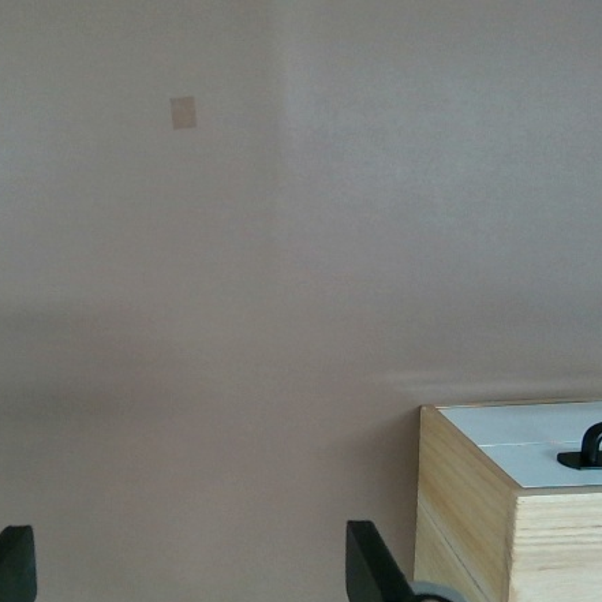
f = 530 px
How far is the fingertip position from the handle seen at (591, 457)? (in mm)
I'd put it at 421mm.
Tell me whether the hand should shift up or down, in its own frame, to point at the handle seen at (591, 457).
You'd move down.
